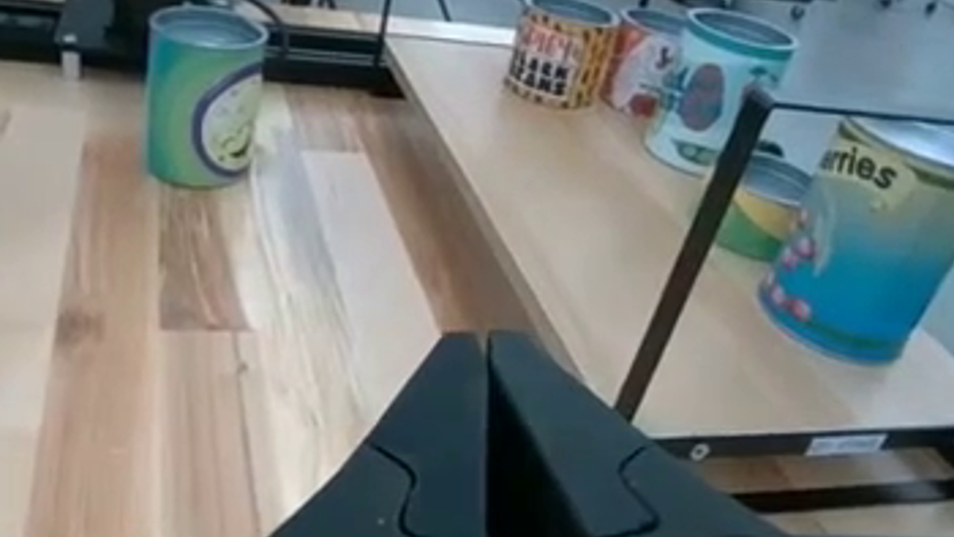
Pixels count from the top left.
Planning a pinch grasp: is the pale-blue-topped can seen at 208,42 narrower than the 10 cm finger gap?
yes
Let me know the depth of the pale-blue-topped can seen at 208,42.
49.1 cm
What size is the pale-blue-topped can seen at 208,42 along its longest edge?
10.5 cm
